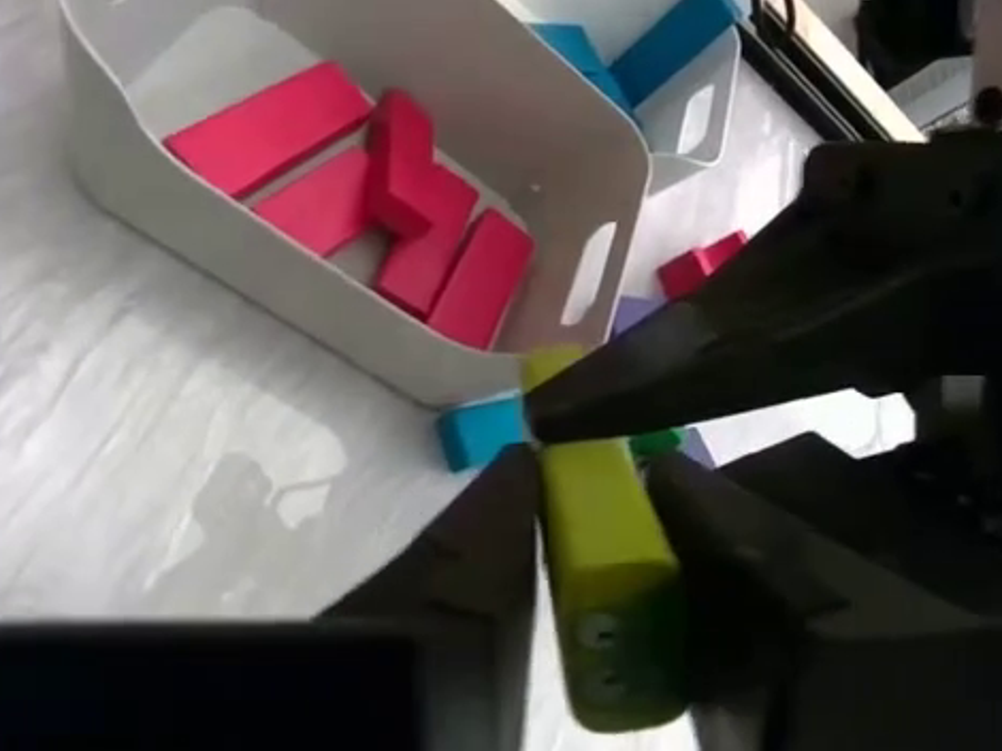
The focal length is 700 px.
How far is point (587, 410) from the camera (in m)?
0.104
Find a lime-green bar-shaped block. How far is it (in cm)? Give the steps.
Pixel: (602, 570)
Endpoints: (553, 593), (678, 577)
Size in the image = sqrt((678 - 553)^2 + (593 - 577)^2) = 126 px
Physical size: about 1.4 cm
Depth = focal length * physical size / size in the image = 700 * 1.4 / 126 = 7.8 cm
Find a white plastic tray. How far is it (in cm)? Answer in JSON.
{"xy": [610, 165], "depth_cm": 31.6}
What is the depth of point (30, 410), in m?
0.214
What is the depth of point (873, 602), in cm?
6.1
